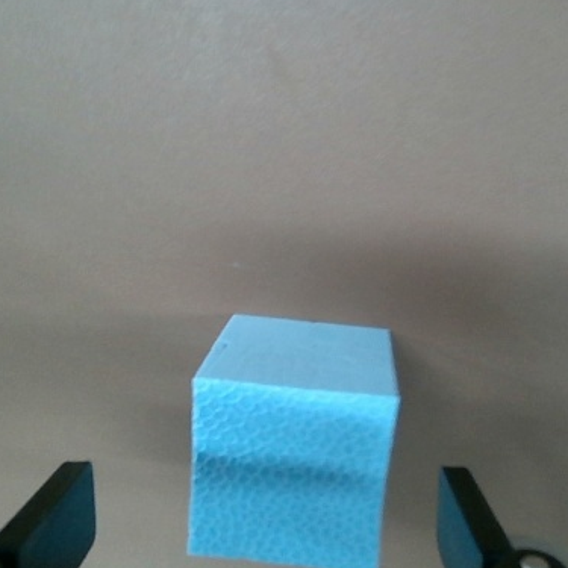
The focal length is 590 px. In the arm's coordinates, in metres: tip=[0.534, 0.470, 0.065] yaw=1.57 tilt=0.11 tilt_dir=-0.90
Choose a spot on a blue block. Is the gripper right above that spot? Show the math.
Blue block: at (294, 446)
Spot straight below the gripper: (271, 477)
Error right in the picture ≈ 0.006 m
Error up in the picture ≈ 0.010 m
Picture right, in the arm's axes = (cos(yaw), sin(yaw)) = (cos(1.57), sin(1.57)) = (0.001, 1.000)
Picture up, in the arm's axes = (-sin(yaw), cos(yaw)) = (-1.000, 0.001)
Move = error right * picture right + error up * picture up = 0.006 * (0.001, 1.000) + 0.010 * (-1.000, 0.001) = (-0.010, 0.006) m
Goal = tip + move = (0.534, 0.470) + (-0.010, 0.006) = (0.524, 0.476) m
Length of the move = sqrt((-0.010)^2 + 0.006^2) = 0.012 m
Lined up (within 0.02 m)? 0.012 < 0.02, so yes
